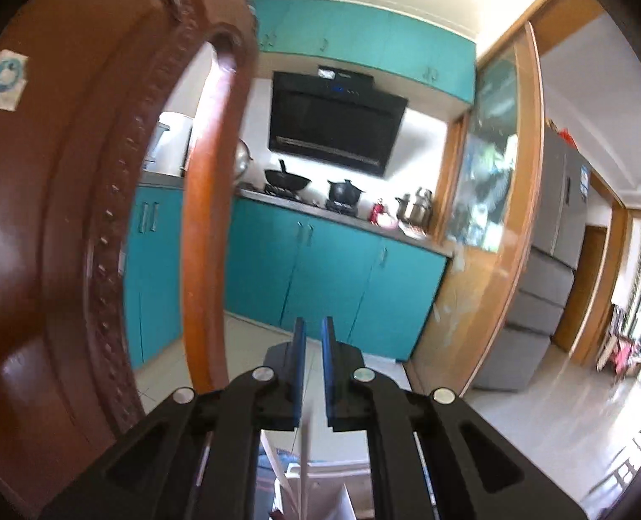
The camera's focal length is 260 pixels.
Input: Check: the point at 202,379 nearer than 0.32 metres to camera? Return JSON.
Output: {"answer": true}
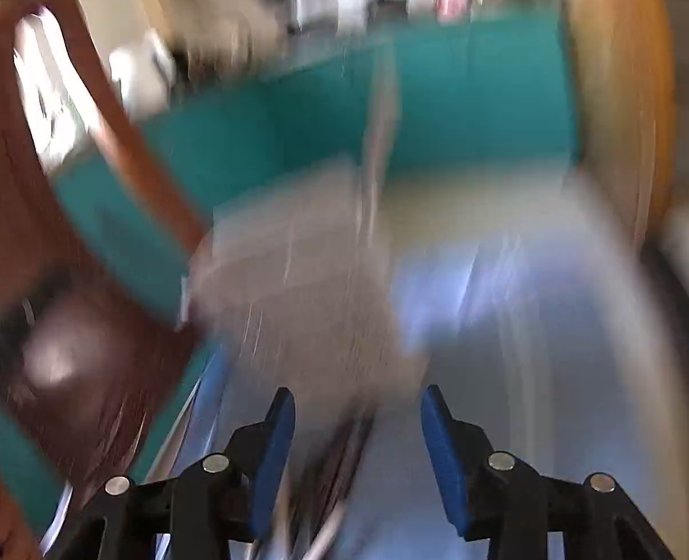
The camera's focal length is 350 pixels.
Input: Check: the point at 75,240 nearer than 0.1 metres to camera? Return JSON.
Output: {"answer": false}
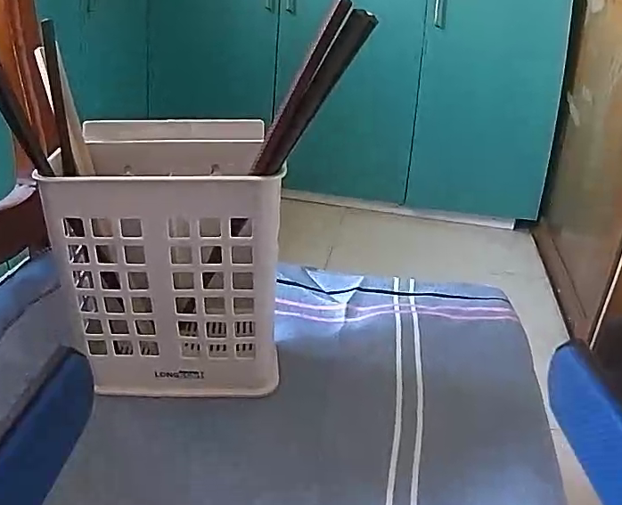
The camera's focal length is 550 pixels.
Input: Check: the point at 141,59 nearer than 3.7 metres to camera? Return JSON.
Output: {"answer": true}
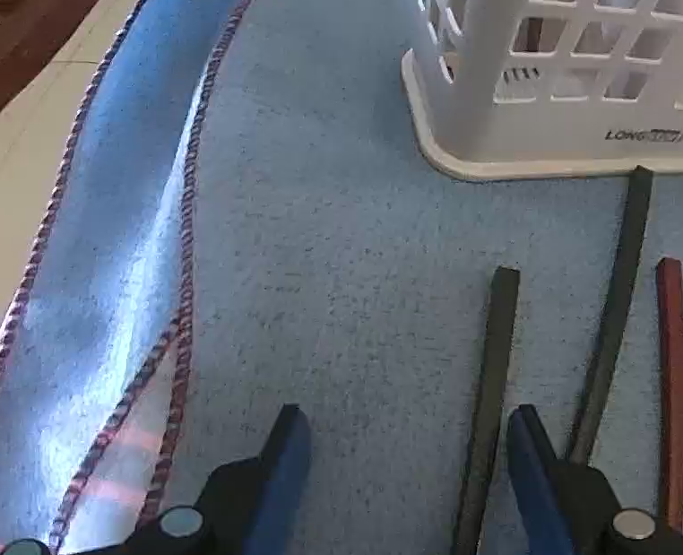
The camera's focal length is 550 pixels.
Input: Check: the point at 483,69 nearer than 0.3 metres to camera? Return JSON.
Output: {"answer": true}
